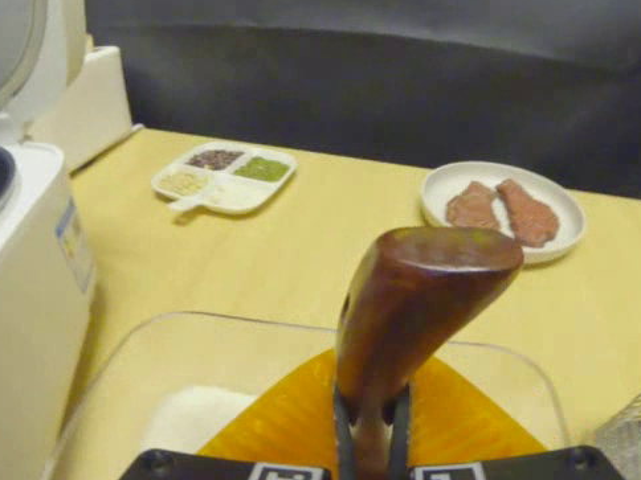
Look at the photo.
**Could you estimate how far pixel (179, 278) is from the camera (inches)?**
14.5 in.

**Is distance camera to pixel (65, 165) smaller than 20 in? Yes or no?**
Yes.

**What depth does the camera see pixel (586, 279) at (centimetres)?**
36.6 cm.

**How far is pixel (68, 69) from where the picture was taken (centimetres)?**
23.2 cm.

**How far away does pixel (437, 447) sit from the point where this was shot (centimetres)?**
8.7 cm.

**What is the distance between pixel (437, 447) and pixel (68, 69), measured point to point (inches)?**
12.2 in.

